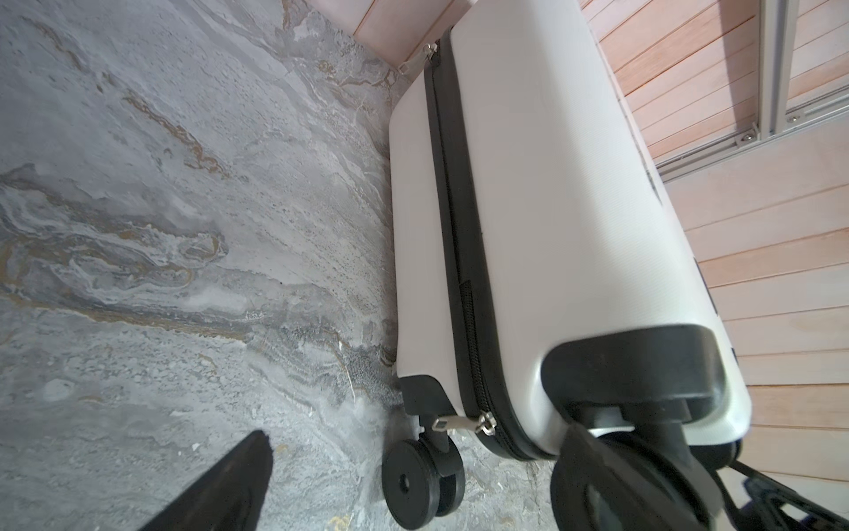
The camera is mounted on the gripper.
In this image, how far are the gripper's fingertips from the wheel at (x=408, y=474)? 16.0 cm
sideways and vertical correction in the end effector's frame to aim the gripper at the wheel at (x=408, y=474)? left: 0.4 cm / down: 14.1 cm
